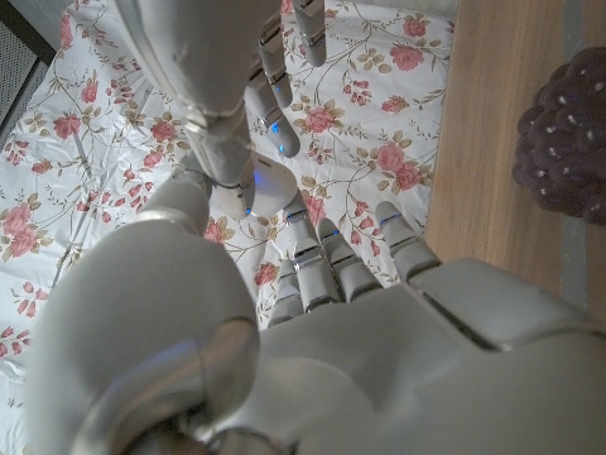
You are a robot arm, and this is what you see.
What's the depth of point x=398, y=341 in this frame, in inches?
around 2.6in

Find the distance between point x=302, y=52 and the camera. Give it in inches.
around 24.4in

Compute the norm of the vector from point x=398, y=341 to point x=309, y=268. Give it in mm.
around 67mm

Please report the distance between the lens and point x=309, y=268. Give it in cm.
around 13.0cm

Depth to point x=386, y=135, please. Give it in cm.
around 56.9cm

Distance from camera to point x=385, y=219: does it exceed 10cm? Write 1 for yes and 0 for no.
1

